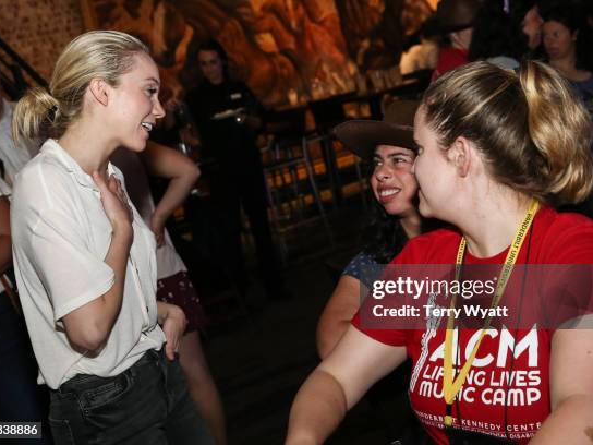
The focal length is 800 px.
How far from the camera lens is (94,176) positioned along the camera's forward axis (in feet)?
5.89

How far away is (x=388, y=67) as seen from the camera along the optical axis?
39.2 feet

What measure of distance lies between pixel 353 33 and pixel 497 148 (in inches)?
410

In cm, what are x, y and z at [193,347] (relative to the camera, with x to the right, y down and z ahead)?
(-36, 44, 282)

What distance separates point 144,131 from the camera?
1873 millimetres

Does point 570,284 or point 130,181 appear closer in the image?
point 570,284

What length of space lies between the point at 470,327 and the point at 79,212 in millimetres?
848

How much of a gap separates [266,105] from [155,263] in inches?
346

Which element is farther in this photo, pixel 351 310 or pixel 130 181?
pixel 130 181

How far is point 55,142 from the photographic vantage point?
5.92ft

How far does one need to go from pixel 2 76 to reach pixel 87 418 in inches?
224

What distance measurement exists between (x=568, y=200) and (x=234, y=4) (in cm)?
925

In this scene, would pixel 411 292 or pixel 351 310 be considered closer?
pixel 411 292

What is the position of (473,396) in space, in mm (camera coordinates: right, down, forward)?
(333, 327, 1508)

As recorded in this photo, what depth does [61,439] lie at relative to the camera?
5.92ft

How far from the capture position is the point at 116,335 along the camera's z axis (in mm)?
1780

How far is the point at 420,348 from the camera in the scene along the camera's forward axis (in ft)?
5.53

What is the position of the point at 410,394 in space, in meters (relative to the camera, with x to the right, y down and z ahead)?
(0.23, 0.35, 1.64)

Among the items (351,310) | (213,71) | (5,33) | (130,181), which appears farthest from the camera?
(5,33)

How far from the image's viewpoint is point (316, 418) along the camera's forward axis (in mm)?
1574

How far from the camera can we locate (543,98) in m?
1.54

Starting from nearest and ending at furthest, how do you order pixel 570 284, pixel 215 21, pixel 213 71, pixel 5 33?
pixel 570 284, pixel 213 71, pixel 5 33, pixel 215 21

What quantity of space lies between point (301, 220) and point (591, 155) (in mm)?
6512
